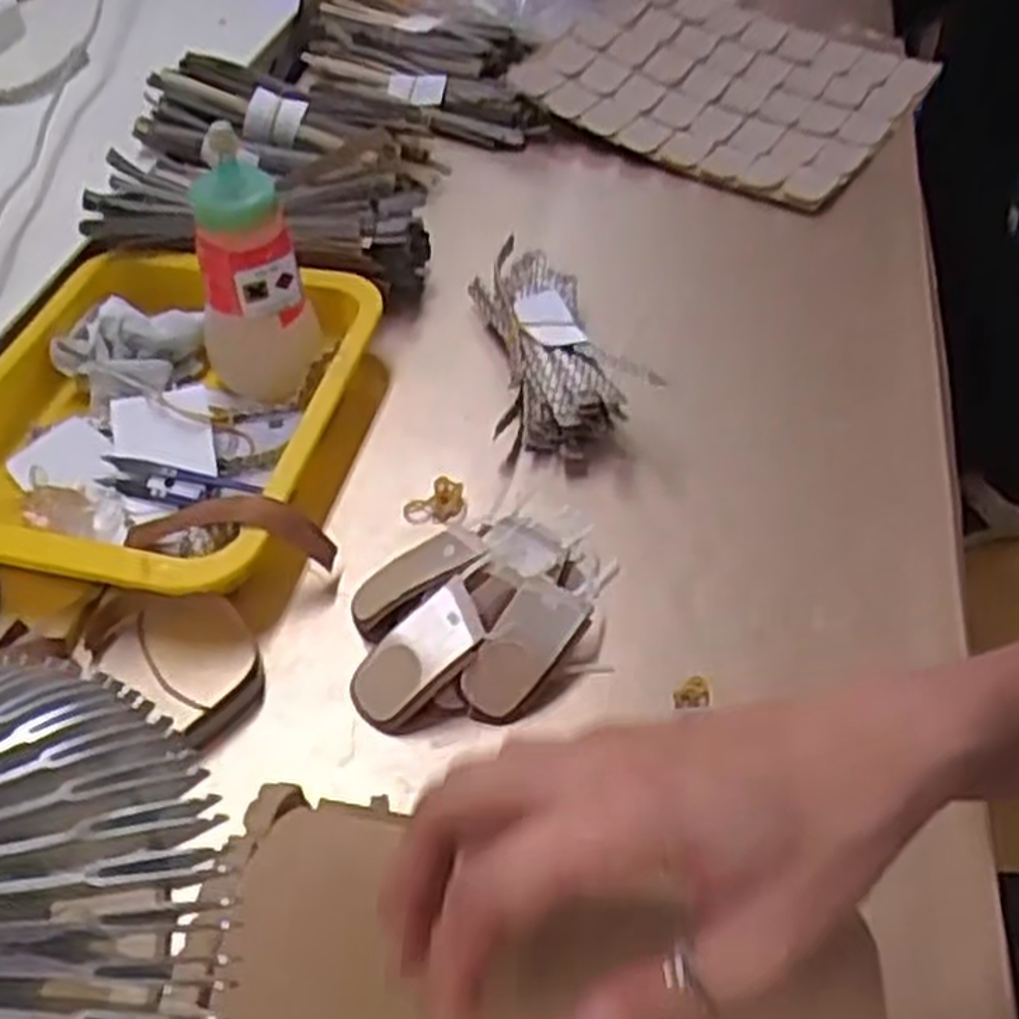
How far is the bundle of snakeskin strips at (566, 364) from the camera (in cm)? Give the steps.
Edge pixels: (472, 279), (607, 433)
True size ≈ 12.4 cm
Size in the image = √((607 − 472)² + (433 − 279)²) = 205 px
Focal length ≈ 1070 px
Distance = focal length × true size / size in the image = 1070 × 12.4 / 205 = 64.7 cm
